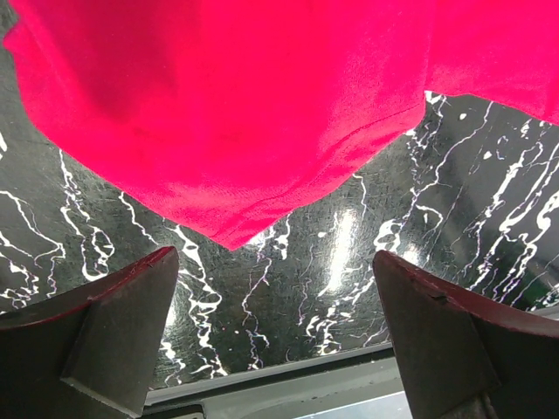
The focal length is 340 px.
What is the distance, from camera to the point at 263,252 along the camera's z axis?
25.9 centimetres

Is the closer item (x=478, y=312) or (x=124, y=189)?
(x=478, y=312)

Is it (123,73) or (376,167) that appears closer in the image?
(123,73)

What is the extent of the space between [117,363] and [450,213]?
10.61 inches

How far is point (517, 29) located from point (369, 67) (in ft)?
0.285

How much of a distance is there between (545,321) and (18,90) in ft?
0.692

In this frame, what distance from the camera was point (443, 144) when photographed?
234 mm

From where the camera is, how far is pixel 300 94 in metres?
0.174

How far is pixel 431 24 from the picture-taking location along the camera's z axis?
16.9cm

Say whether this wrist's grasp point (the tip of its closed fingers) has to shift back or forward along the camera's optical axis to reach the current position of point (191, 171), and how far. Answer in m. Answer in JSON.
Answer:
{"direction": "forward", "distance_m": 0.031}

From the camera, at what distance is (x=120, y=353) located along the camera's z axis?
9.7cm

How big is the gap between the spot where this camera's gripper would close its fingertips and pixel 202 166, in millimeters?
66

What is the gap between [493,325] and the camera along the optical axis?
70mm

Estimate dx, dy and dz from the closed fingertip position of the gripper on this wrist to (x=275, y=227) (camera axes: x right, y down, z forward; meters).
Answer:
(-0.002, -0.009, 0.096)

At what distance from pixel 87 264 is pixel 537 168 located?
0.350 m

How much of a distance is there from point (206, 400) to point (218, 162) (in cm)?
32.7

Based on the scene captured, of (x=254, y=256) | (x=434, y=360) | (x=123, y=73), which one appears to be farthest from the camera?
(x=254, y=256)

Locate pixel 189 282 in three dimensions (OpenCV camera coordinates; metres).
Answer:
(-0.069, 0.053, 0.260)

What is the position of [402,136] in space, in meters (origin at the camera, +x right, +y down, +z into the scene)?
(0.079, -0.050, 0.222)

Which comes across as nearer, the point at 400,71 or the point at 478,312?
the point at 478,312

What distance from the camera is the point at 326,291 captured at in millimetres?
312

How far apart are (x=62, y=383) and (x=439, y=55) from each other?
21.2 centimetres

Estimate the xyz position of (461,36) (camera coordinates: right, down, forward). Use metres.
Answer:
(0.096, -0.093, 0.178)

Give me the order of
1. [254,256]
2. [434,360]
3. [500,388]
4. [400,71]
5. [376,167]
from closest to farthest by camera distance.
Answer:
[500,388]
[434,360]
[400,71]
[376,167]
[254,256]

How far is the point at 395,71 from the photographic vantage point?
0.177 metres

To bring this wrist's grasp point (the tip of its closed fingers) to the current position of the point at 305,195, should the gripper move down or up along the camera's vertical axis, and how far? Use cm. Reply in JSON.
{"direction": "up", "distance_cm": 3.0}

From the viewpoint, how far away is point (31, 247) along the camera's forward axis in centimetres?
20.6
